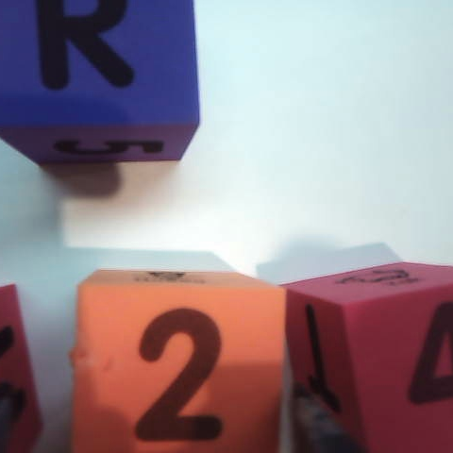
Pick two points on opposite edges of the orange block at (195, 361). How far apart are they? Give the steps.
Physical size: about 5.0 cm
Opposite edges: (73, 361), (282, 361)
Size in pixels = 282 - 73 = 209 px
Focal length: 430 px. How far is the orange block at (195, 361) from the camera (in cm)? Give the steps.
Distance from the camera = focal length * physical size / size in pixels = 430 * 5.0 / 209 = 10.3 cm
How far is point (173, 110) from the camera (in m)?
0.104
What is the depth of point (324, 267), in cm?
16.1
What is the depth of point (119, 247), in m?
0.151
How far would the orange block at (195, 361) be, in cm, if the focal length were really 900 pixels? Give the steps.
Distance from the camera = focal length * physical size / size in pixels = 900 * 5.0 / 209 = 21.5 cm
